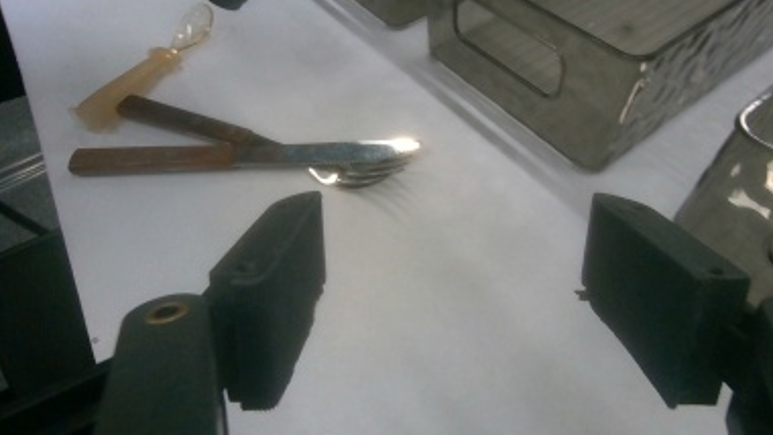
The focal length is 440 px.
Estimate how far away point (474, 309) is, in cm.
19.9
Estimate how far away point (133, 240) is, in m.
0.230
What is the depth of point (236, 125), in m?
0.280
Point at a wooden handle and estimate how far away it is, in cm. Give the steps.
Position in the image: (210, 157)
Endpoints: (69, 163), (232, 157)
Span in the image = sqrt((232 - 69)**2 + (163 - 157)**2) = 163 px
Physical span ~ 9.8 cm
Distance from the camera = focal length * physical span / span in the image = 440 * 9.8 / 163 = 26.5 cm
